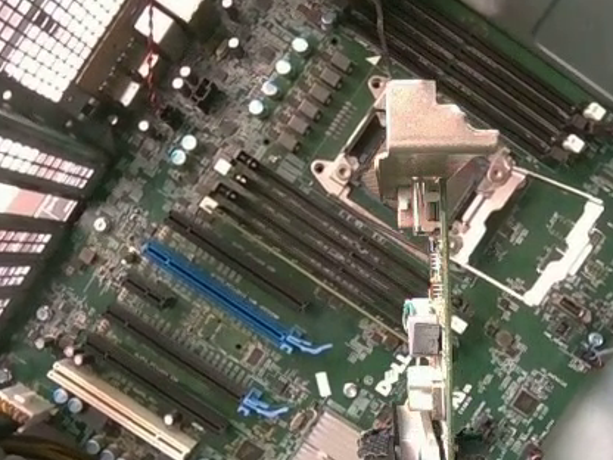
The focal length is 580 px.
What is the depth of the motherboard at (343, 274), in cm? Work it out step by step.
Real span ≈ 28.8 cm
Edge pixels: (124, 131), (559, 415)
Span in the image = √((559 - 124)² + (415 - 131)²) = 520 px
Distance from the camera = focal length · real span / span in the image = 580 · 28.8 / 520 = 32.1 cm
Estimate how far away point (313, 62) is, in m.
0.317
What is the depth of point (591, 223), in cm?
27.6
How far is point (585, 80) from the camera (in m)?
0.314
